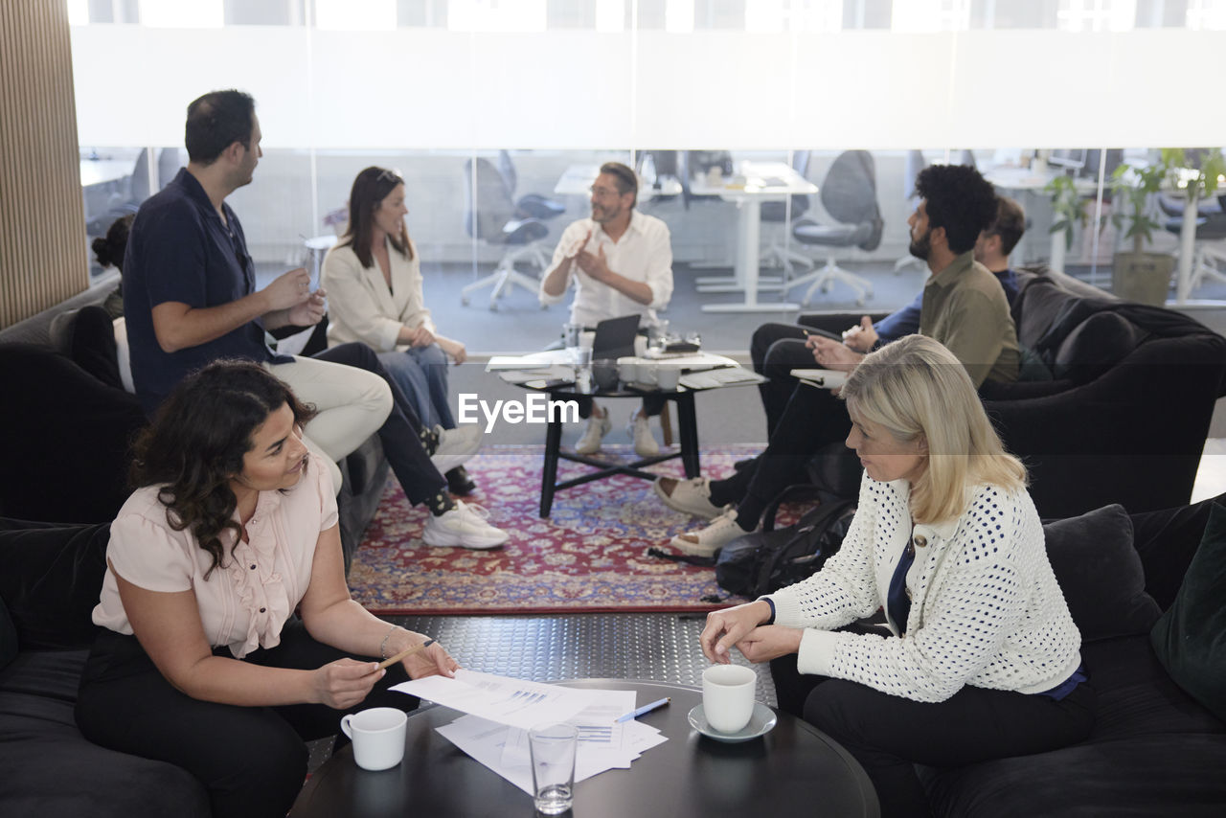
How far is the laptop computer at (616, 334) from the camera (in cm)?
448.4
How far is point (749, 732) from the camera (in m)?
1.83
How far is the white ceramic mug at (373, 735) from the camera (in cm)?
172.8
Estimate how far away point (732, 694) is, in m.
1.80
